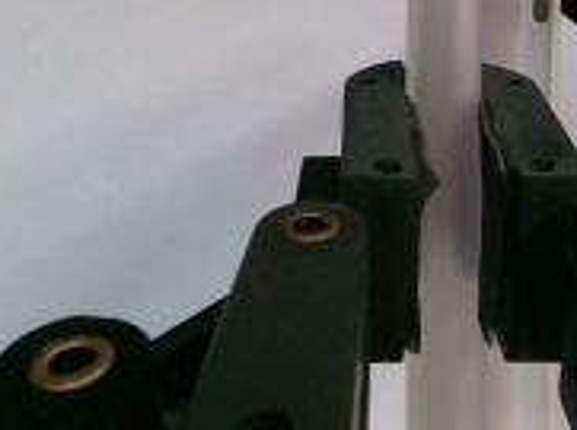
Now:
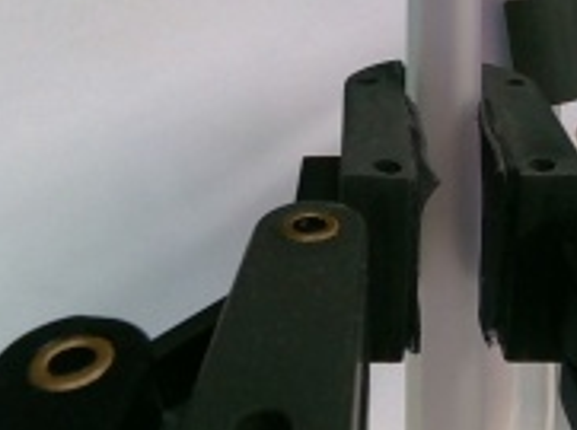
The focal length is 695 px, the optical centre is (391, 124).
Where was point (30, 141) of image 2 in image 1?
[165, 123]
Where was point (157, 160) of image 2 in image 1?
[272, 144]
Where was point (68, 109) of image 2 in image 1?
[194, 95]
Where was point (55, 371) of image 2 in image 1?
on the gripper
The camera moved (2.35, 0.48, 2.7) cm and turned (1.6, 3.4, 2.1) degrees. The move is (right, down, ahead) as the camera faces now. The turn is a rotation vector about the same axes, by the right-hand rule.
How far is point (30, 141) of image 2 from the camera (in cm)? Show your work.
In image 1: (165, 123)
Lens distortion: small
Corrected for the turn = (165, 123) rotated by (-1.6, -3.4, -2.1) degrees = (119, 152)
Parallax in x = 119 - 30 = 89 px
Pixels from centre = 119 - 391 = -272 px
Depth = (focal length × move right - pixels from centre × move ahead) / parallax = (695 × 2.35 - (-272) × 2.7) / 89 = (1633.25 - (-734.4)) / 89 = 2367.65 / 89 = 26.6 cm
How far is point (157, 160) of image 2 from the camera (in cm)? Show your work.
In image 1: (272, 144)
Lens distortion: small
Corrected for the turn = (272, 144) rotated by (-1.6, -3.4, -2.1) degrees = (230, 169)
Parallax in x = 230 - 157 = 73 px
Pixels from centre = 230 - 391 = -161 px
Depth = (focal length × move right - pixels from centre × move ahead) / parallax = (695 × 2.35 - (-161) × 2.7) / 73 = (1633.25 - (-434.7)) / 73 = 2067.95 / 73 = 28.3 cm
